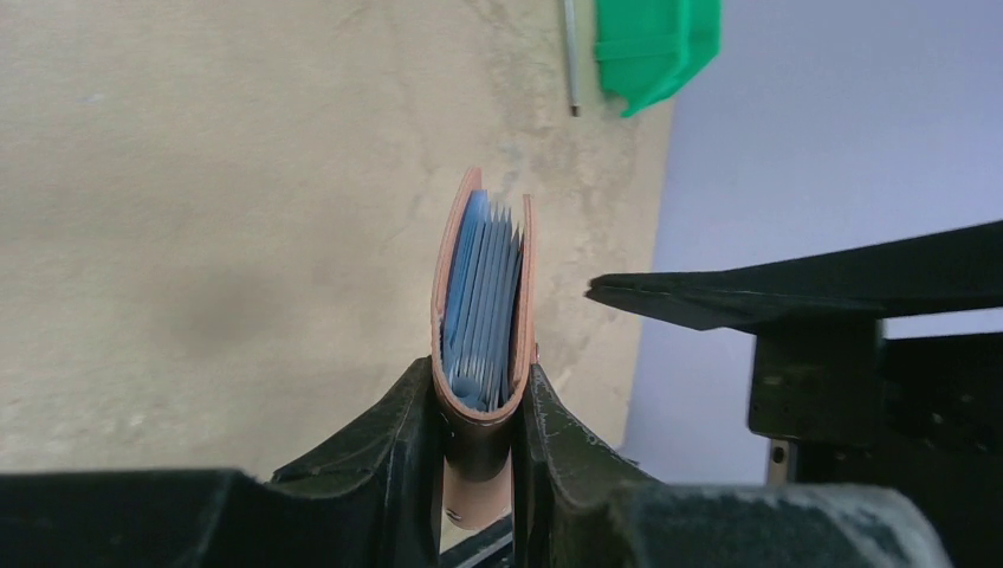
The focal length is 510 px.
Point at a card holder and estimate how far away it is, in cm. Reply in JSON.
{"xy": [485, 266], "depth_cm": 12.8}
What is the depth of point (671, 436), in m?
0.676
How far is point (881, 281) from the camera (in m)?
0.144
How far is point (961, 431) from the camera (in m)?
0.149
